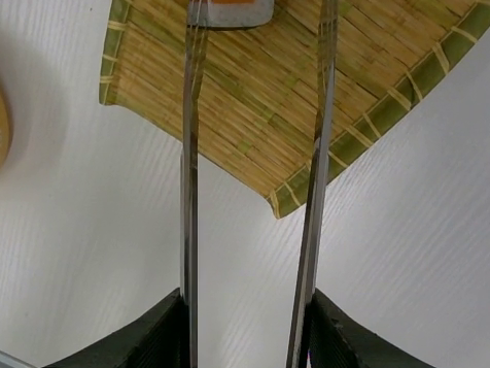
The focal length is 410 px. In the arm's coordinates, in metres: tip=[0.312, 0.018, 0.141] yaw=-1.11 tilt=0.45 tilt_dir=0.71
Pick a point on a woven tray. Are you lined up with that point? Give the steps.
Woven tray: at (405, 36)
Where the gripper would land: (266, 202)
Gap right in the image ≈ 0.065 m
Gap up in the image ≈ 0.089 m
Image right, in the arm's axes = (cos(yaw), sin(yaw)) = (cos(-1.11), sin(-1.11)) = (0.445, -0.896)
Image up, in the arm's axes = (-sin(yaw), cos(yaw)) = (0.896, 0.445)
Move = gap right × image right + gap up × image up = 0.065 × (0.445, -0.896) + 0.089 × (0.896, 0.445) = (0.109, -0.019) m
New position = tip + move = (0.312, 0.018) + (0.109, -0.019) = (0.421, -0.001) m
Distance to move = √(0.109² + (-0.019)²) = 0.111 m
Lined up (within 0.02 m)? 0.111 ≥ 0.02, so no
